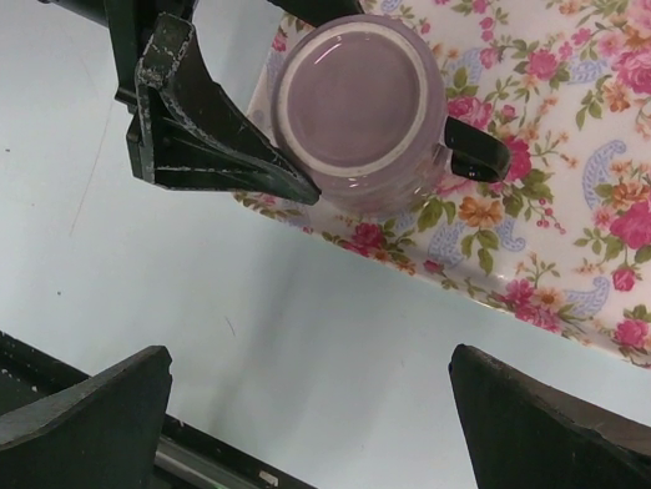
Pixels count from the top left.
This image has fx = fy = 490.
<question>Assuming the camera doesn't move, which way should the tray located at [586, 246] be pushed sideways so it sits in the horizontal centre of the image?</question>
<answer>left</answer>
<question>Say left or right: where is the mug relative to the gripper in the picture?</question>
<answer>right</answer>
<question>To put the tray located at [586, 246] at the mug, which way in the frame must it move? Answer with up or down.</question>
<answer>up</answer>
